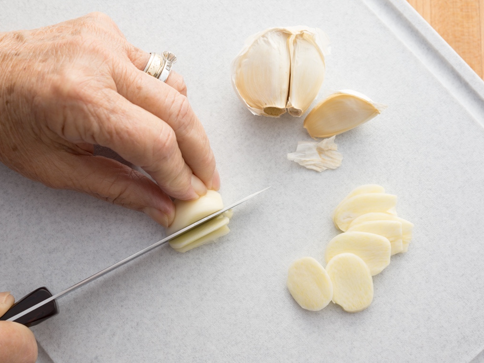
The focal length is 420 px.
Q: What depth would a depth sensor at the camera report for the knife near (46, 300)?
Options: 13 cm | 21 cm
A: 21 cm
